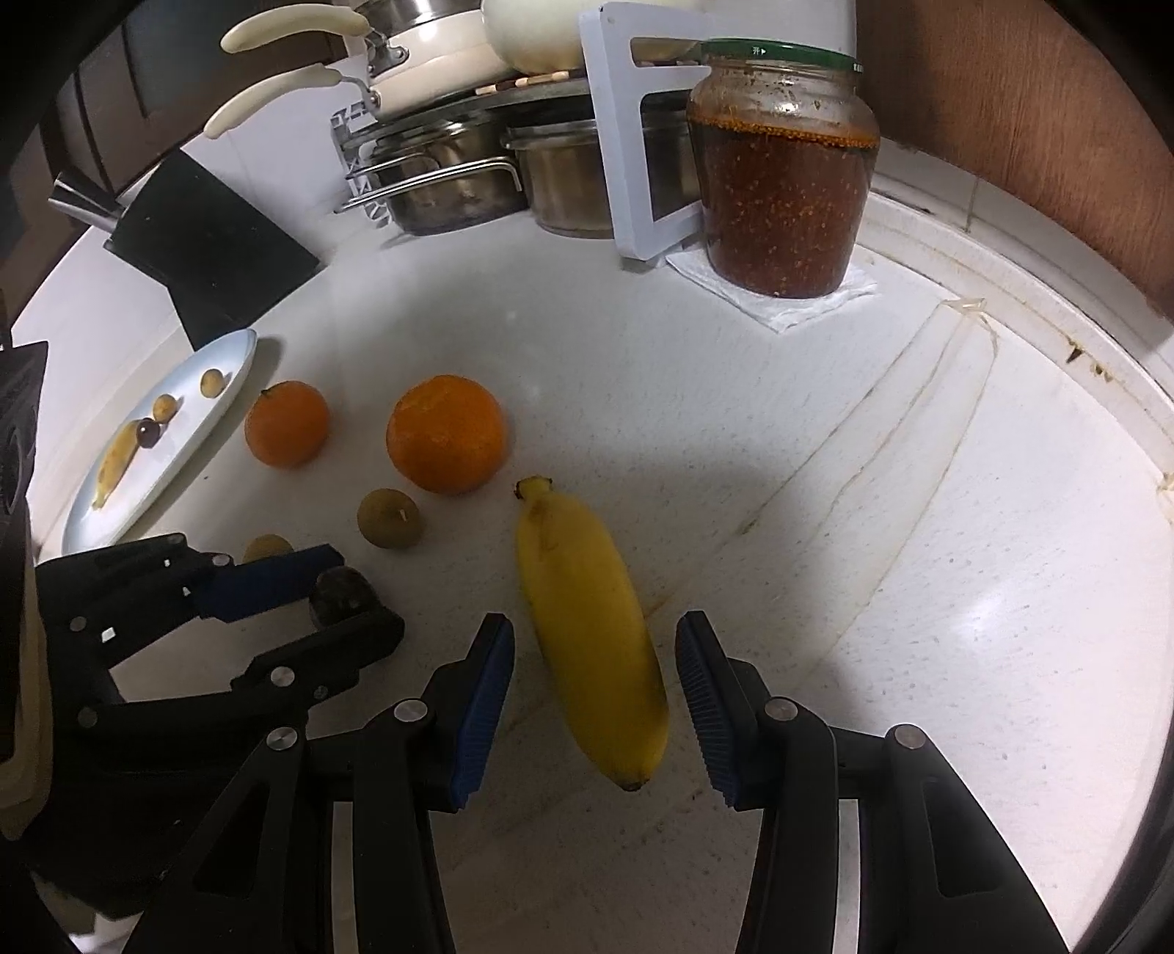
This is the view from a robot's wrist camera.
Of the small yellow-brown round fruit at pixel [389, 514] and the banana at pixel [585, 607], the smaller one in real life is the small yellow-brown round fruit.
compared to the banana, the small yellow-brown round fruit at pixel [389, 514] is more to the left in this shot.
